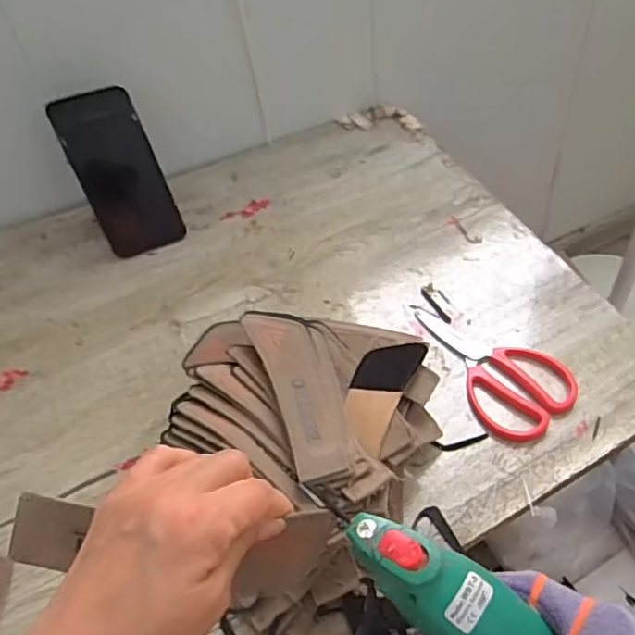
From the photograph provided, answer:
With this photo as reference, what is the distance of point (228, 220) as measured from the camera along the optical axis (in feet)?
2.583

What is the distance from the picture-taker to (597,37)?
3.351ft

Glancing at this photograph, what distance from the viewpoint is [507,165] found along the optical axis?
4.088ft

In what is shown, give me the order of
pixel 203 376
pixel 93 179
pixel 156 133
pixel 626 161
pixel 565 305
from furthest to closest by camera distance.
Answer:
pixel 626 161 → pixel 156 133 → pixel 93 179 → pixel 565 305 → pixel 203 376

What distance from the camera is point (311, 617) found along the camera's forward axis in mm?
449

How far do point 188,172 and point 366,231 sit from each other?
268 mm

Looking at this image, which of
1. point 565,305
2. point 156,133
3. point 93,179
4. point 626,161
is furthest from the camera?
point 626,161

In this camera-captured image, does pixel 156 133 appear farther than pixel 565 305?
Yes

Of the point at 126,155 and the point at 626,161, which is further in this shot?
the point at 626,161

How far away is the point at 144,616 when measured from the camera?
0.245 meters

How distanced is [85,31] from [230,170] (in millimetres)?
217

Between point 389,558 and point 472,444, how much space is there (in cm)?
28.1

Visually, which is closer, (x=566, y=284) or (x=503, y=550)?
(x=566, y=284)

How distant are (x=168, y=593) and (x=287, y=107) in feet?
2.403

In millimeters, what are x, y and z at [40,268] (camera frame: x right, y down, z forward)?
(-300, -49, 756)

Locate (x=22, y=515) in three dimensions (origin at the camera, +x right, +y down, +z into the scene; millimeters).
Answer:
(-148, 104, 338)

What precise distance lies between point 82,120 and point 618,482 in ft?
2.950

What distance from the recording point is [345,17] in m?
0.832

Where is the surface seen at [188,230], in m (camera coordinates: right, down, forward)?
(-0.145, -0.101, 0.780)

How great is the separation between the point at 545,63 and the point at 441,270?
0.635 m

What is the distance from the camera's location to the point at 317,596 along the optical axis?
0.445 metres

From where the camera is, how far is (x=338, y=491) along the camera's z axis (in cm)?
44.0

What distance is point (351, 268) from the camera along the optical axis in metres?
0.708
